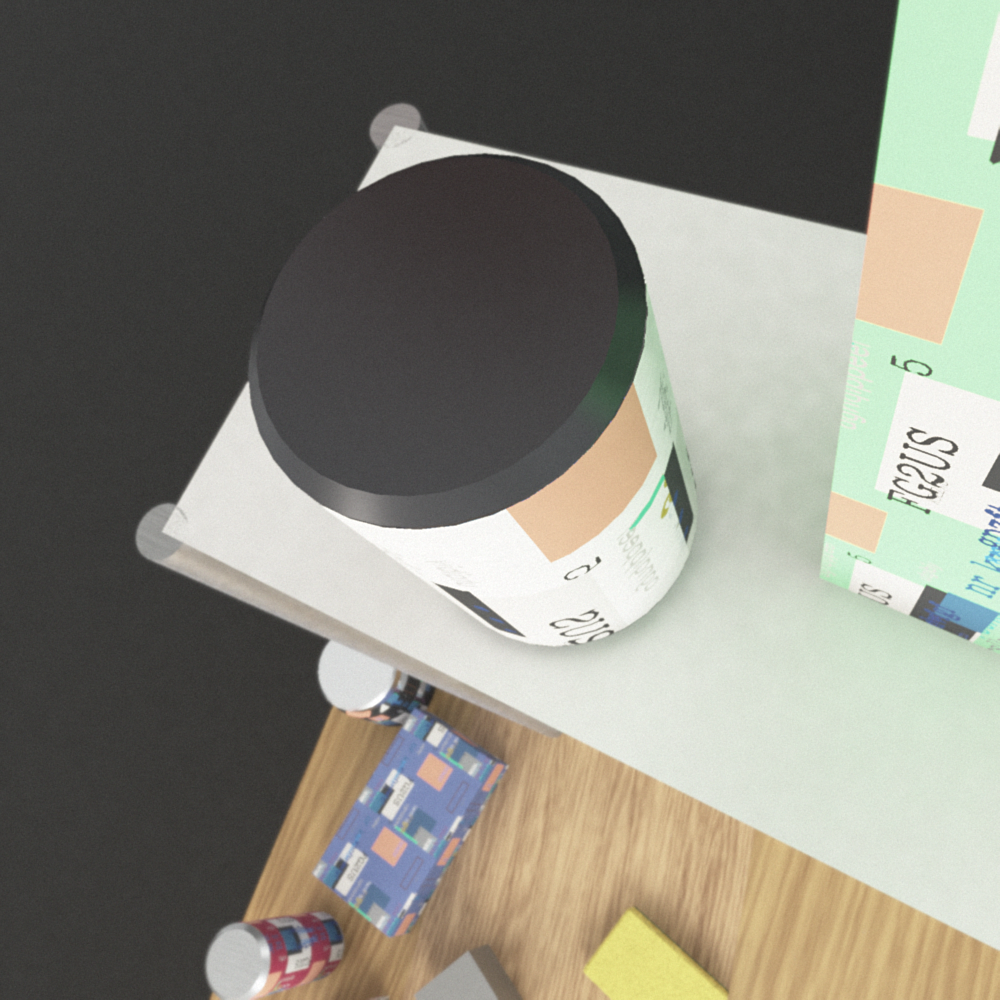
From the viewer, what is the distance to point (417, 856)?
751 millimetres

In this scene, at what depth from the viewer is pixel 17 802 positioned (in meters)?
1.683

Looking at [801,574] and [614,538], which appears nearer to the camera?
[614,538]

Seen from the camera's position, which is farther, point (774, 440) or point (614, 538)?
point (774, 440)

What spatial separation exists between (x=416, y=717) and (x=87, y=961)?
3.726 feet

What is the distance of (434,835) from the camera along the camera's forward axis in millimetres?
752

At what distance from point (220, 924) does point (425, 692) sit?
0.945m

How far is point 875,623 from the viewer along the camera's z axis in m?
0.227

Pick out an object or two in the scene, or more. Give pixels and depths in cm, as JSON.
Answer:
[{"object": "jar", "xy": [370, 687], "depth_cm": 75.8}]

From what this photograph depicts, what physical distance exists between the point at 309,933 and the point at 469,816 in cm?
15.4

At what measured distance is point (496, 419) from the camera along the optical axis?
0.149m

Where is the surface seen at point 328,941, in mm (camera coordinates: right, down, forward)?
(-140, 361, 760)

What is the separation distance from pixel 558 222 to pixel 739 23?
1.936 m

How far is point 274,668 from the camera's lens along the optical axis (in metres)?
1.630

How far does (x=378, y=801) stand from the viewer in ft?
2.542

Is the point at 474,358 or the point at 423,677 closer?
the point at 474,358

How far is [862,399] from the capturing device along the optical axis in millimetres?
137

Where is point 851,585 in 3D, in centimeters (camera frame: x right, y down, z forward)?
(8.6, 2.1, 22.6)
